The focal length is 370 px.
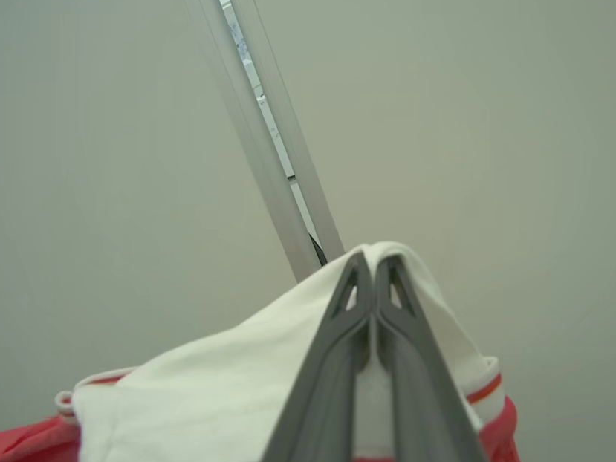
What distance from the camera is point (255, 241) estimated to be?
556 mm

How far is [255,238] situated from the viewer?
21.88 inches

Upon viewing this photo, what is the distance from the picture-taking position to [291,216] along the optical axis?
536 mm

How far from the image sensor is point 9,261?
70.6 cm

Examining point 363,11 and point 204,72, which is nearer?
point 363,11

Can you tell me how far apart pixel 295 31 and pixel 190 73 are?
0.528 ft

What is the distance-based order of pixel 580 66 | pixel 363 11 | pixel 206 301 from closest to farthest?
pixel 580 66
pixel 363 11
pixel 206 301

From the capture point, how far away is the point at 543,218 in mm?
426

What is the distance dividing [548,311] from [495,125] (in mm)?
257

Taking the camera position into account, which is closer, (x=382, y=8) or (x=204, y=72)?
(x=382, y=8)

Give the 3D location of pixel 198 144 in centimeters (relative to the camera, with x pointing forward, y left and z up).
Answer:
(55.3, 15.7, 12.5)

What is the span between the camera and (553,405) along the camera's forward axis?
0.471 m

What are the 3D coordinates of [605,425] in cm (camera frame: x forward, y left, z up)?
(45.4, -41.8, -27.7)

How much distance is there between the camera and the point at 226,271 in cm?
58.1

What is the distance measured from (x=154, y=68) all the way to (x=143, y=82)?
0.089 feet

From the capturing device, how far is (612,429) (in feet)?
1.481

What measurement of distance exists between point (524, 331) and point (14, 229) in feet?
2.753
